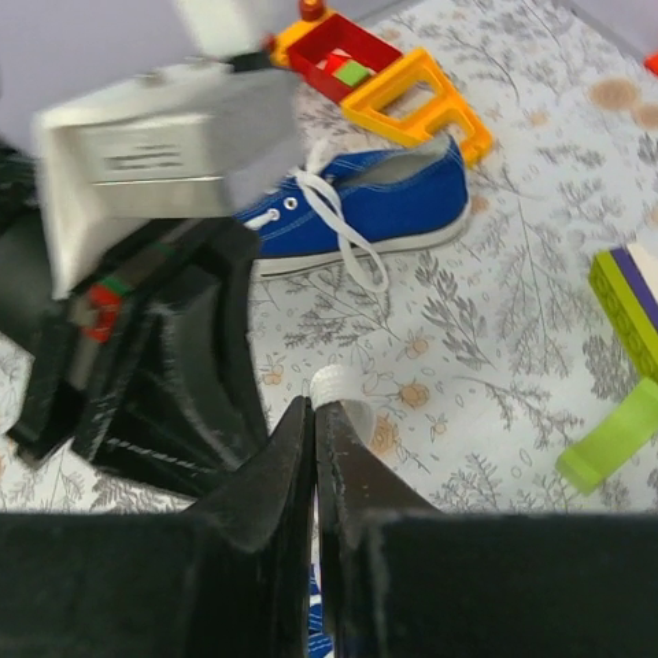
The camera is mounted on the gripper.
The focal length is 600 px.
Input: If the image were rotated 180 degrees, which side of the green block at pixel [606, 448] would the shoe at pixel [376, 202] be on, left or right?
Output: right
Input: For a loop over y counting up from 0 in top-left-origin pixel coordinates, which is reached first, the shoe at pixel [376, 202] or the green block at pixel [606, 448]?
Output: the shoe
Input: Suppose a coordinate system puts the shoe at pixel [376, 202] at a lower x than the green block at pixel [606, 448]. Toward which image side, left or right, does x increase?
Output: right
